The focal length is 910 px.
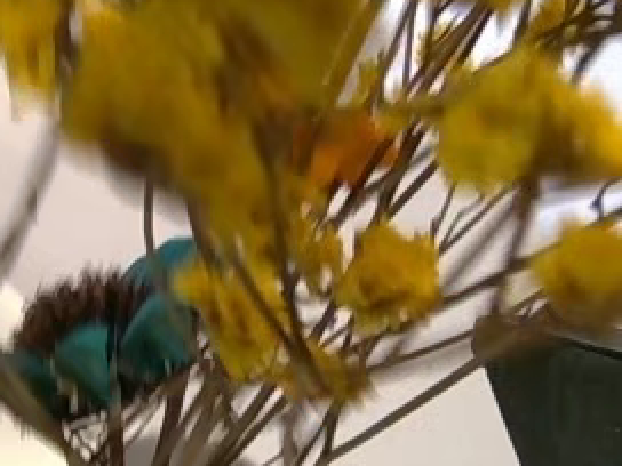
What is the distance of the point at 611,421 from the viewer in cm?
8.6

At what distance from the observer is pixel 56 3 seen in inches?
2.34

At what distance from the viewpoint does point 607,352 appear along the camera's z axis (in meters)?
0.086

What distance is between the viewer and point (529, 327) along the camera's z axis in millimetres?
100

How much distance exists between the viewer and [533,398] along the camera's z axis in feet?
0.321

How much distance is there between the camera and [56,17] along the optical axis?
2.35 inches
